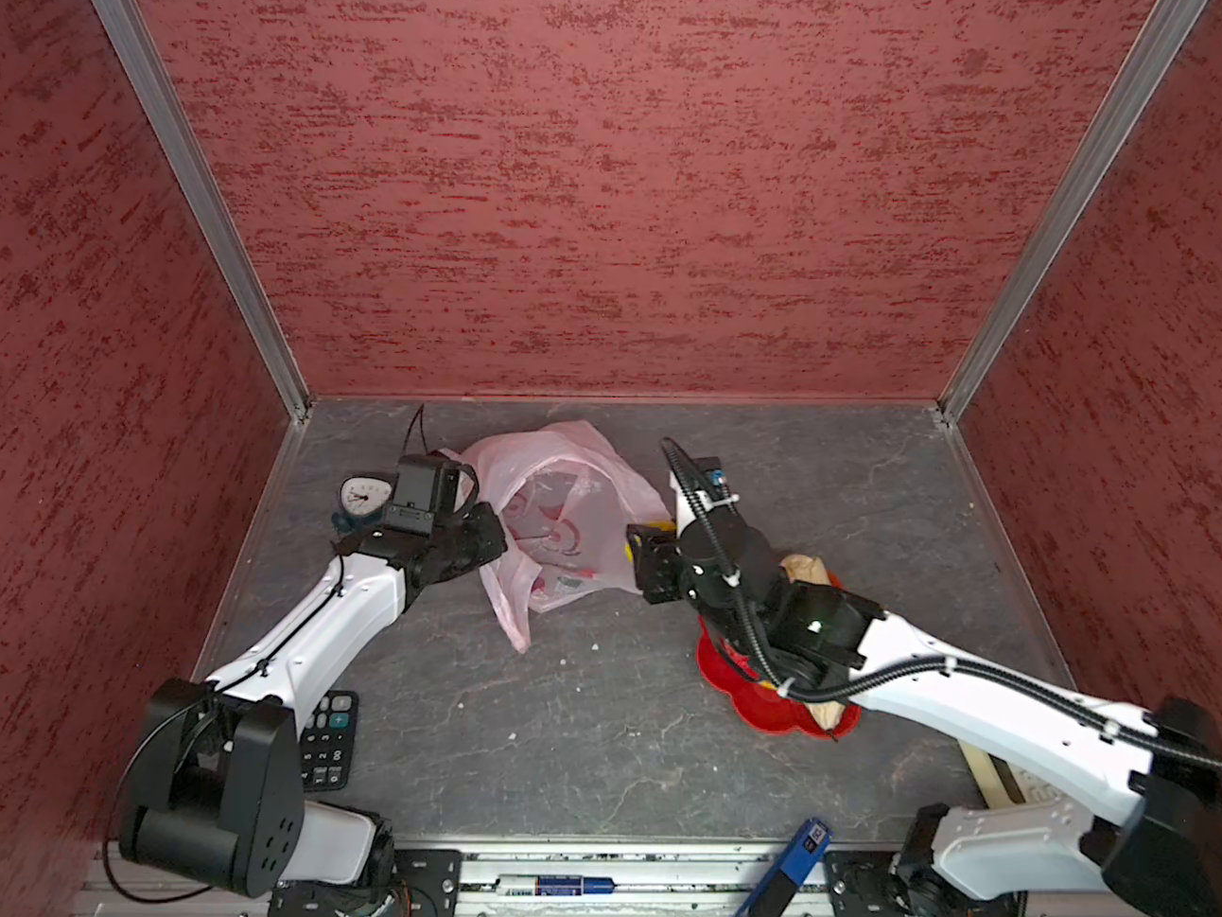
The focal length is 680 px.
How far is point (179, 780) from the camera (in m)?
0.428
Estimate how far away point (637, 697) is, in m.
0.899
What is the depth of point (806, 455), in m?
1.175
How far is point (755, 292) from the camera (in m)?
1.087
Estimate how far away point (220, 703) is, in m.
0.457
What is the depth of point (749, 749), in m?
0.859
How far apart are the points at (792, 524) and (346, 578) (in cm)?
72.3
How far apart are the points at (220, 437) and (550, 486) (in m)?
0.503
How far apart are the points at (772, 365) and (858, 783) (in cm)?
67.7
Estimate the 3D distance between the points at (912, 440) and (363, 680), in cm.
96.1
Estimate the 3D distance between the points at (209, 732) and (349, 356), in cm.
83.8
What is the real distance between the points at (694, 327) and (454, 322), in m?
0.398
